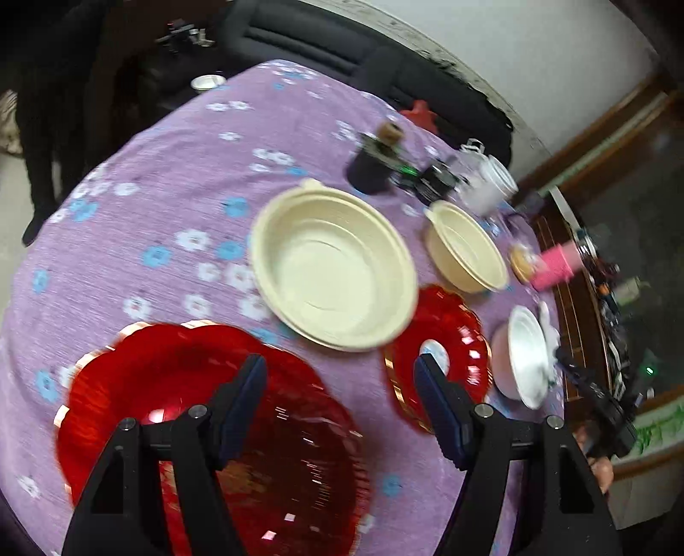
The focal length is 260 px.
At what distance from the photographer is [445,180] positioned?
35.5 cm

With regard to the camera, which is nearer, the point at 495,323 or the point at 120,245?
the point at 120,245

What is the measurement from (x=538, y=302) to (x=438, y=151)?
0.413 m

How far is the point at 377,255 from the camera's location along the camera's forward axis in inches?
10.14

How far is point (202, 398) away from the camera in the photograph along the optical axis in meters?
0.151

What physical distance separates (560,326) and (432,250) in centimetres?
103.2

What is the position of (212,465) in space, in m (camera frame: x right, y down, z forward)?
(-0.036, 0.050, 0.055)

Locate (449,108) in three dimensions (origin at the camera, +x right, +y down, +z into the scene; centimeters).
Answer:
(57.4, -95.4, 107.3)

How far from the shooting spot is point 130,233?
0.533ft

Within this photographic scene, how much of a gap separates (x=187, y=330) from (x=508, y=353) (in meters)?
0.333

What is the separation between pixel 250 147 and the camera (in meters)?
0.261

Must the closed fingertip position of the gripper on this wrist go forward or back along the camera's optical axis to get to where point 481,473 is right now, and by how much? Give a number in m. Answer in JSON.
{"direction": "back", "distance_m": 0.084}

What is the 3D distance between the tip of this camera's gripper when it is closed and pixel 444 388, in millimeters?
58

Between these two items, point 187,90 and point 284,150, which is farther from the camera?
point 187,90

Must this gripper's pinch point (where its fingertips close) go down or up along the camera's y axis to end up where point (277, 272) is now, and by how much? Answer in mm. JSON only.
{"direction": "up", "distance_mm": 49}

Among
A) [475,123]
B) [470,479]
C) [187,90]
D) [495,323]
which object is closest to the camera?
[470,479]

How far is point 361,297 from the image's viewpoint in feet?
0.831

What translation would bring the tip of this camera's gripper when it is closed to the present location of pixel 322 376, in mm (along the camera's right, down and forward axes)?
(-15, 38, 78)

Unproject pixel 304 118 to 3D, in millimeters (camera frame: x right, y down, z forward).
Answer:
(-55, -258, 337)

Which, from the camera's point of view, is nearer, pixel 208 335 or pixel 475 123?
pixel 208 335

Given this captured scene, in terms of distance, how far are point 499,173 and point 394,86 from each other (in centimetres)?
101.0

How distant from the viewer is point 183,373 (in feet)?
0.476

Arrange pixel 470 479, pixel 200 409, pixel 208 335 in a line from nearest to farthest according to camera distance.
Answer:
pixel 470 479, pixel 200 409, pixel 208 335

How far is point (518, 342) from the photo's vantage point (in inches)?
13.49

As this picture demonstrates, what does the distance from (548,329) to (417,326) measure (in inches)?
14.66

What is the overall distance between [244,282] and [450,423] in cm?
18.5

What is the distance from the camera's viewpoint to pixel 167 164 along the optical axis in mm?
197
